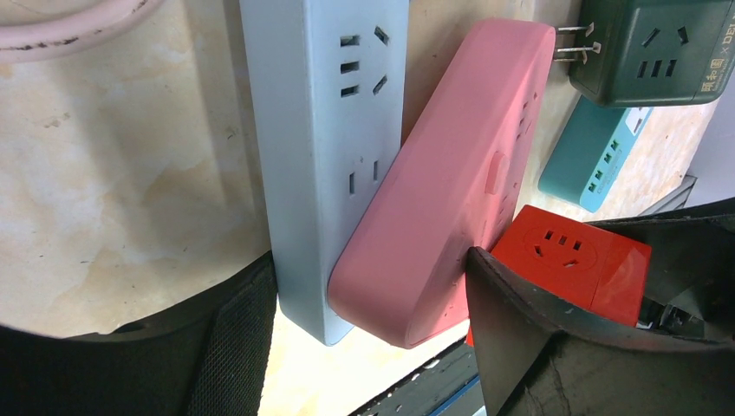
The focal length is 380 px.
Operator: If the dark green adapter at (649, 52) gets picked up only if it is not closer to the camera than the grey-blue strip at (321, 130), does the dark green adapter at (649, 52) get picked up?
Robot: Yes
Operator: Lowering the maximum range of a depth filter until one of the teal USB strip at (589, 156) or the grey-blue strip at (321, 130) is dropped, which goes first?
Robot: The teal USB strip
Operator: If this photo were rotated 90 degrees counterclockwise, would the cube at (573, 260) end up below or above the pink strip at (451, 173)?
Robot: Above
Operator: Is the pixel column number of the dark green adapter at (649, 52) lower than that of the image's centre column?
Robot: No
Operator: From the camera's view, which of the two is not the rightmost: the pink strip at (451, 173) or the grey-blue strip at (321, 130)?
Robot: The grey-blue strip
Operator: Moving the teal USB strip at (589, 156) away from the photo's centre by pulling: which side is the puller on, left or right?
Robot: Right
